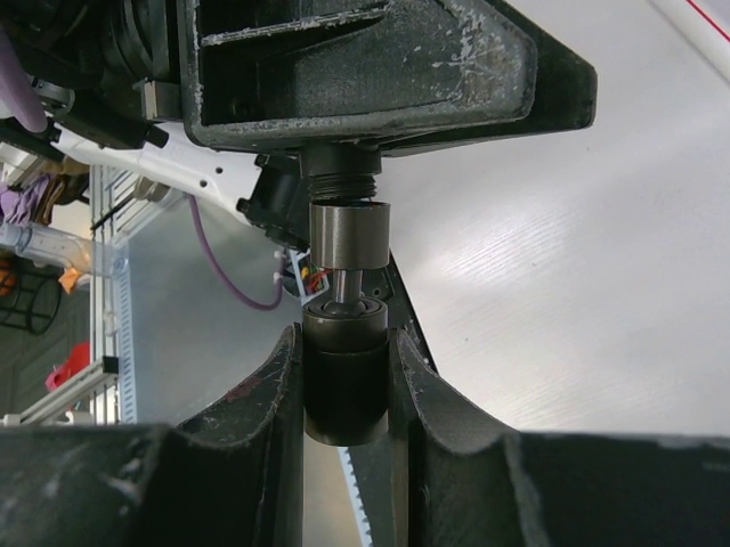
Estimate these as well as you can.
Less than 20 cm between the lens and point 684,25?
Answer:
no
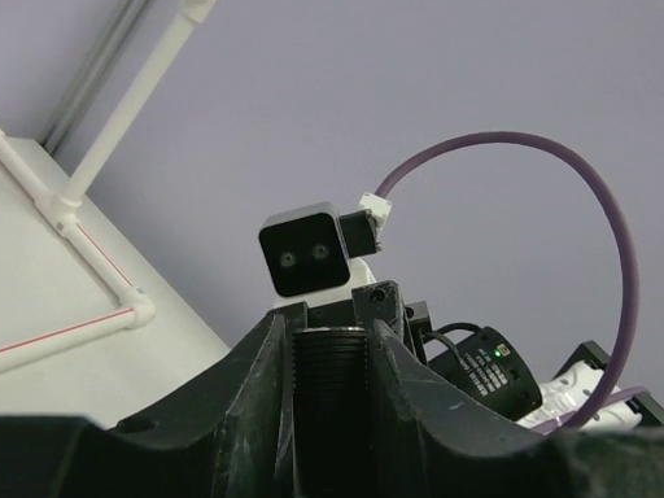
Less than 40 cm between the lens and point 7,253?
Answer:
no
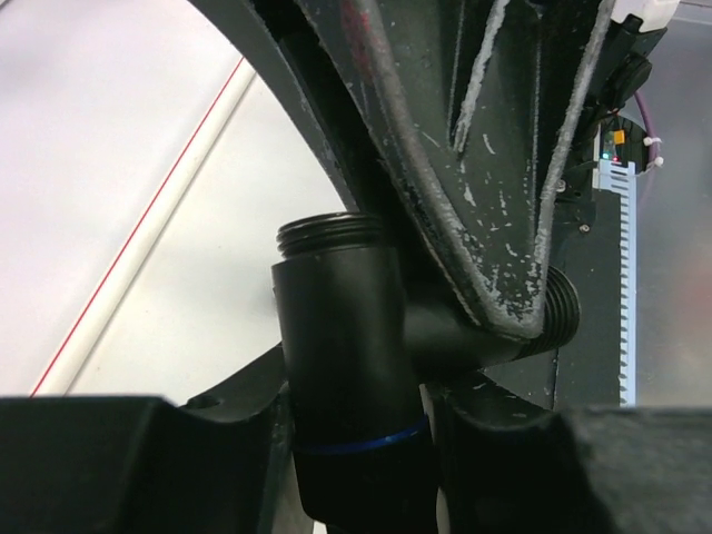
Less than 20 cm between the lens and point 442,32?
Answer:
yes
